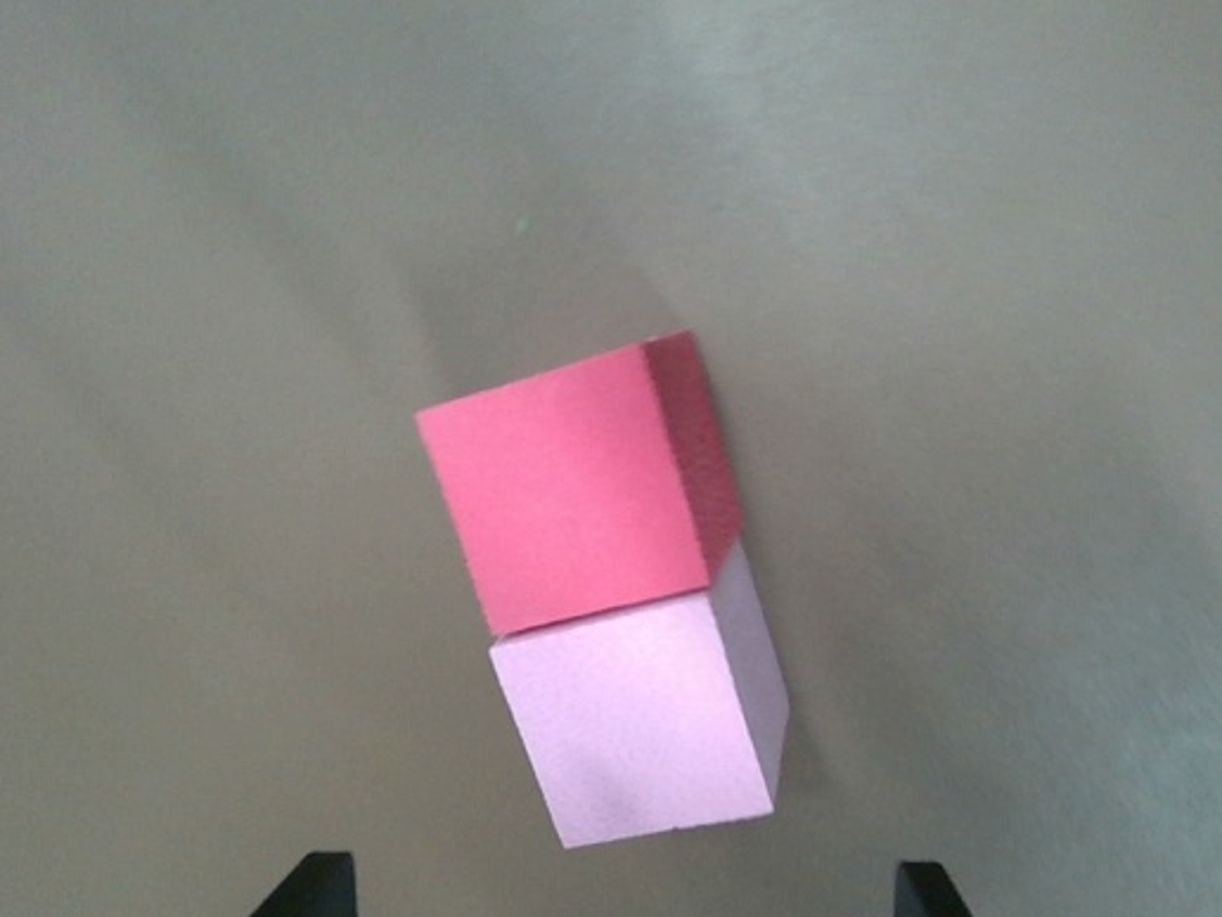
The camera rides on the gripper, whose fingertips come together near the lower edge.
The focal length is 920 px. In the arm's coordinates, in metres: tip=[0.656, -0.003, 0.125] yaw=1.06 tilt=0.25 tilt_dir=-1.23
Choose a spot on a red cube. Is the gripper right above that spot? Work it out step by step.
Red cube: at (564, 484)
Where the gripper would land: (689, 733)
Gap right in the picture: about -0.029 m
Gap up in the picture: about 0.063 m
Picture right, in the arm's axes = (cos(yaw), sin(yaw)) = (cos(1.06), sin(1.06)) = (0.489, 0.872)
Picture up, in the arm's axes = (-sin(yaw), cos(yaw)) = (-0.872, 0.489)
Move = gap right * picture right + gap up * picture up = -0.029 * (0.489, 0.872) + 0.063 * (-0.872, 0.489) = (-0.069, 0.006) m
Goal = tip + move = (0.656, -0.003) + (-0.069, 0.006) = (0.587, 0.003) m
Length of the move = sqrt((-0.069)^2 + 0.006^2) = 0.069 m
Lined up (within 0.02 m)? 0.069 >= 0.02, so no
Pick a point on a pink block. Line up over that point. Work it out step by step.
Pink block: at (642, 716)
Where the gripper would land: (689, 733)
Gap right in the picture: about -0.012 m
Gap up in the picture: about 0.005 m
Picture right, in the arm's axes = (cos(yaw), sin(yaw)) = (cos(1.06), sin(1.06)) = (0.489, 0.872)
Picture up, in the arm's axes = (-sin(yaw), cos(yaw)) = (-0.872, 0.489)
Move = gap right * picture right + gap up * picture up = -0.012 * (0.489, 0.872) + 0.005 * (-0.872, 0.489) = (-0.010, -0.008) m
Goal = tip + move = (0.656, -0.003) + (-0.010, -0.008) = (0.646, -0.011) m
Length of the move = sqrt((-0.010)^2 + (-0.008)^2) = 0.013 m
Lined up already (within 0.02 m)? 0.013 < 0.02, so yes
